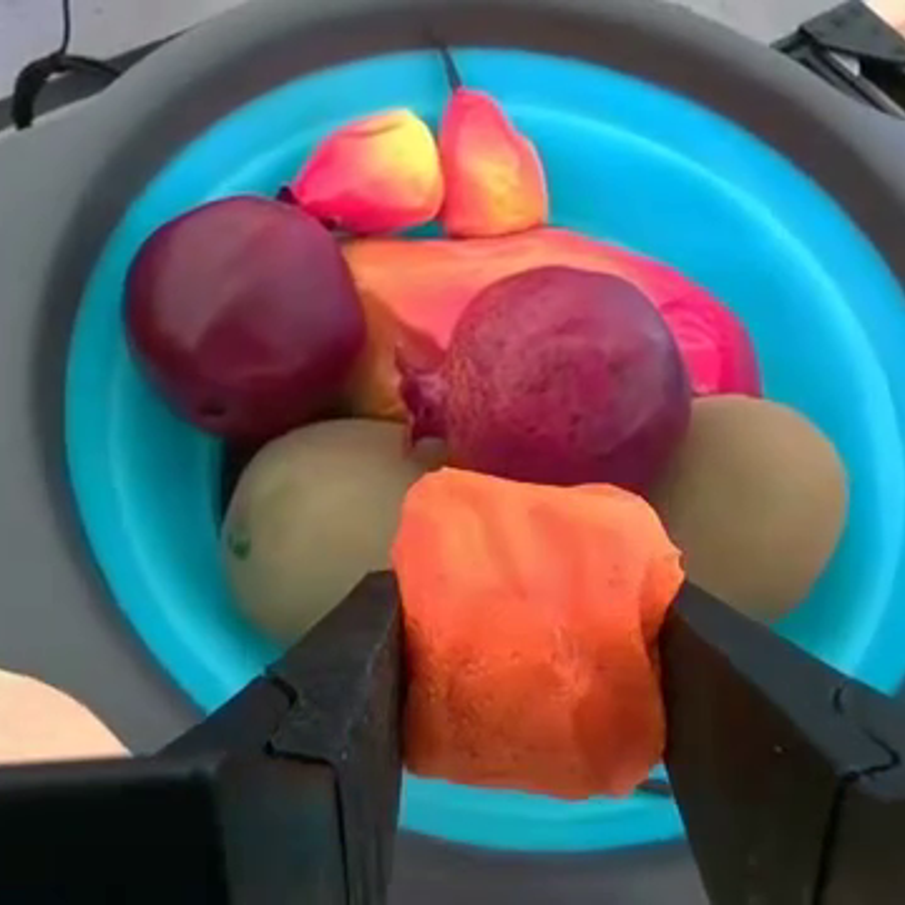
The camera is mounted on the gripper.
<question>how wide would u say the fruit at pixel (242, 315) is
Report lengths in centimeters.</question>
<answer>~4.3 cm.</answer>
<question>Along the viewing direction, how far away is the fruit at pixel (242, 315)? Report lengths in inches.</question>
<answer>~5.8 in.</answer>
